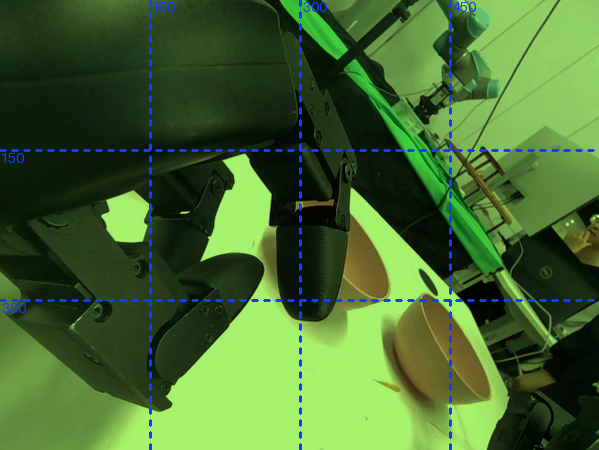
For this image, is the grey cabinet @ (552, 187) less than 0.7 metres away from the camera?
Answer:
no
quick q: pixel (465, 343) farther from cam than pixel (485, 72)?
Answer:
no
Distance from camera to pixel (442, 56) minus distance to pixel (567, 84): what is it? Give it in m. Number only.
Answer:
-0.85
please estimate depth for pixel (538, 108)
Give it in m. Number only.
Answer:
2.23
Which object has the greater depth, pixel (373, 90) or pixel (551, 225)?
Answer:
pixel (551, 225)
